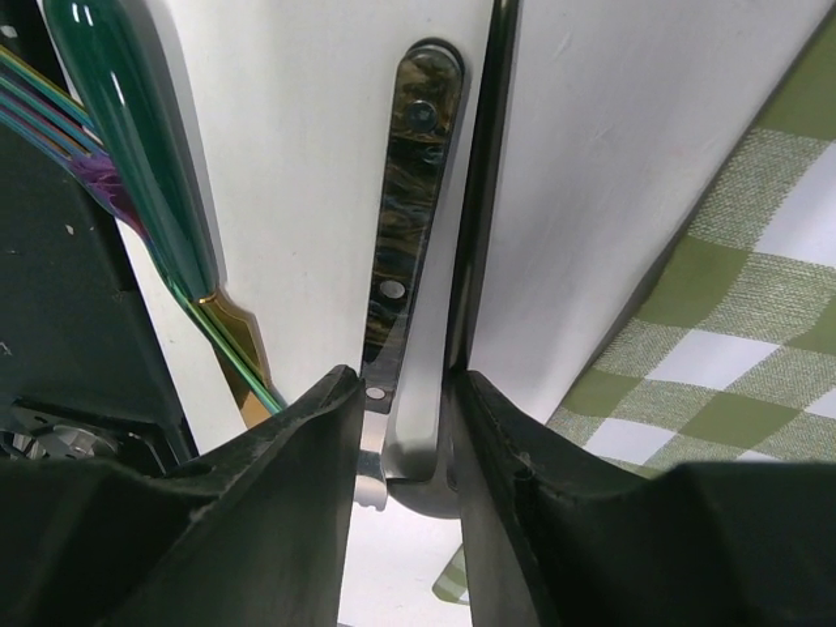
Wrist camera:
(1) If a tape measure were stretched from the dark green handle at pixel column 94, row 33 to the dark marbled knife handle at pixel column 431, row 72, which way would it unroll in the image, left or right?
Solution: Right.
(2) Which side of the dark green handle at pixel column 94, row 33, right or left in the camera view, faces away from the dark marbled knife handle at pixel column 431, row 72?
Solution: Left.
